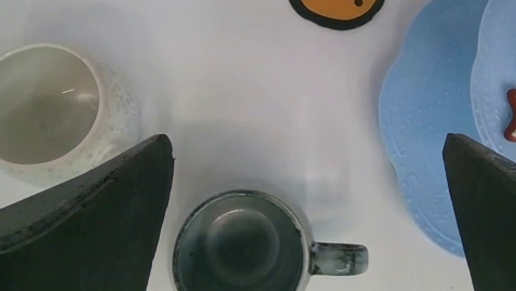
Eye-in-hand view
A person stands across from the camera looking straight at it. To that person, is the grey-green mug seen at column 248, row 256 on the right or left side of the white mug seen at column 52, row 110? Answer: left
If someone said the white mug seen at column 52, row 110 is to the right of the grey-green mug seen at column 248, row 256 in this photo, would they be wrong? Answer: yes
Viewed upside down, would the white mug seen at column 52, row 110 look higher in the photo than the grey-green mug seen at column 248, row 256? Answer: no
